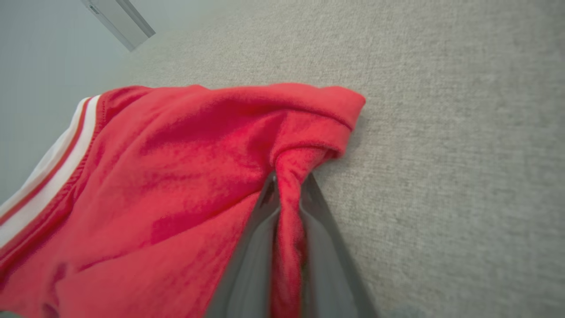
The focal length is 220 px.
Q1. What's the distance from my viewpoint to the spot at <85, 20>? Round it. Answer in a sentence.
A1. The range from the camera to the spot at <85, 20> is 76 centimeters.

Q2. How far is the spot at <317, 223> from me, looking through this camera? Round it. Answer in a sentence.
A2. From where the picture was taken, the spot at <317, 223> is about 7 centimeters away.

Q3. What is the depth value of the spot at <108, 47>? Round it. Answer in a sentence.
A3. Judging by eye, the spot at <108, 47> is 83 centimeters from the camera.

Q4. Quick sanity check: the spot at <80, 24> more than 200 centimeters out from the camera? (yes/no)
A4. no

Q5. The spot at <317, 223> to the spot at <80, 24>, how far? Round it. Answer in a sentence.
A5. The direct distance between the spot at <317, 223> and the spot at <80, 24> works out to 114 centimeters.

